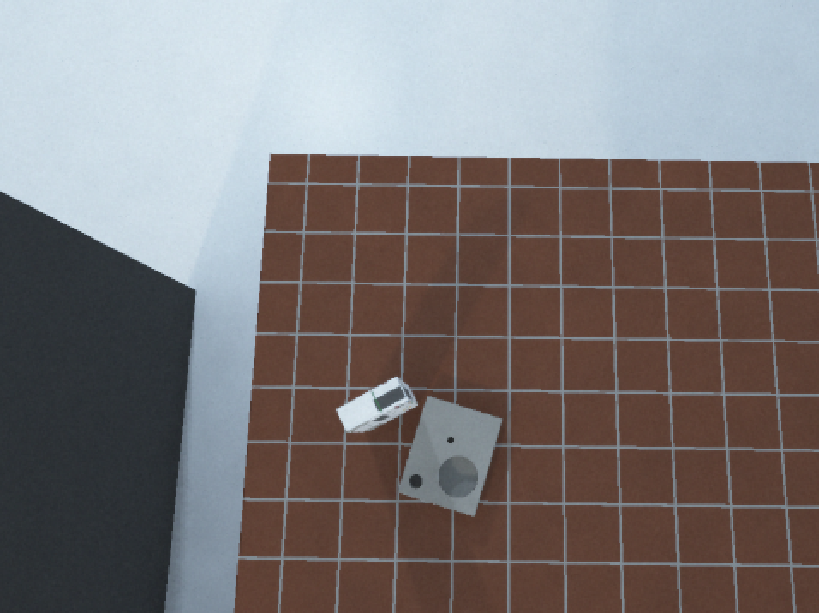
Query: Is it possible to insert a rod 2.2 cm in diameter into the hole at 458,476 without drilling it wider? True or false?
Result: True
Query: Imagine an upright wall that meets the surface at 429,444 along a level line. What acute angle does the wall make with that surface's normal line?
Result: 0 degrees
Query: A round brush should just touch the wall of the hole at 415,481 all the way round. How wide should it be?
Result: 1.1 cm
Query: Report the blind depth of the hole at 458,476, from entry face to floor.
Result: 1.1 cm
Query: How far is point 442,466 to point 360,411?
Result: 12.3 cm
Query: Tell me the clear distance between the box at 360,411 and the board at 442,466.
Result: 0.5 cm
